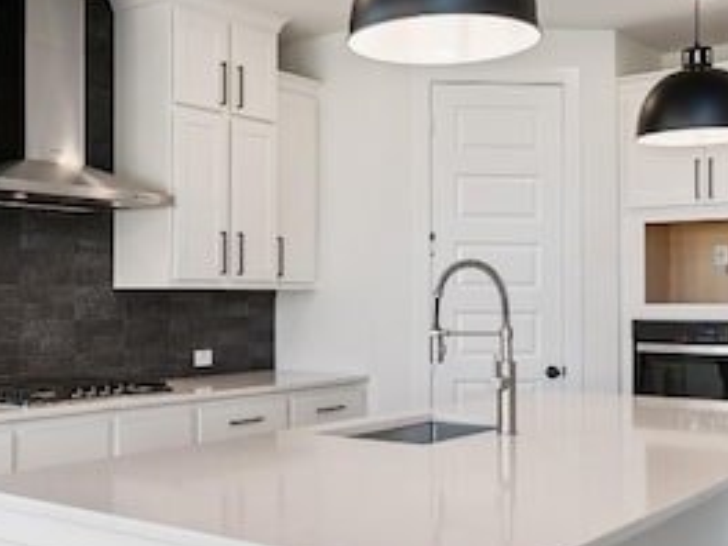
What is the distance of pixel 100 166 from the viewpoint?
14.9ft

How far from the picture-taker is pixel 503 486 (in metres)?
2.12

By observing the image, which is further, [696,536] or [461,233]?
[461,233]

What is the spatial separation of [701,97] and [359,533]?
2.30m

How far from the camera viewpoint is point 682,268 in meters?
5.59

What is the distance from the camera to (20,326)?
419 cm

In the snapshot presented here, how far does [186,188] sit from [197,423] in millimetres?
1036

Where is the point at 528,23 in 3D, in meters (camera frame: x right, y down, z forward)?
(0.33, -0.51, 2.18)

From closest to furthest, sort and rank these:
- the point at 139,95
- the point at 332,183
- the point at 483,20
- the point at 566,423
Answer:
the point at 483,20, the point at 566,423, the point at 139,95, the point at 332,183

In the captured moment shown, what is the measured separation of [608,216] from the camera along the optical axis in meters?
5.32

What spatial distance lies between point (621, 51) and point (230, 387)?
2.69 meters

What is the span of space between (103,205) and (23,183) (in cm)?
57

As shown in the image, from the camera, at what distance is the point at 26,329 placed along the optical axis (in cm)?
421

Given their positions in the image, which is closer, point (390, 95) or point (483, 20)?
point (483, 20)

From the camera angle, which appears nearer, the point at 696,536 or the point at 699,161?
the point at 696,536

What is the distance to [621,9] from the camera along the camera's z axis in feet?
16.4

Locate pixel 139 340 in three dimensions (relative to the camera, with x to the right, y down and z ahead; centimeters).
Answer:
(-103, 31, 473)

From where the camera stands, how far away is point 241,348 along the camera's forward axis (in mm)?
5353

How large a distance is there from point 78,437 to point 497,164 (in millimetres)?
2604

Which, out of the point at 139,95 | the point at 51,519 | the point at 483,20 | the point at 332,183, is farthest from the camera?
the point at 332,183

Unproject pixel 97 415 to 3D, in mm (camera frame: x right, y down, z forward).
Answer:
(-967, 515, 3734)

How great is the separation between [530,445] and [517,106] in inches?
116

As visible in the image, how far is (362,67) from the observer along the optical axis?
5.30m
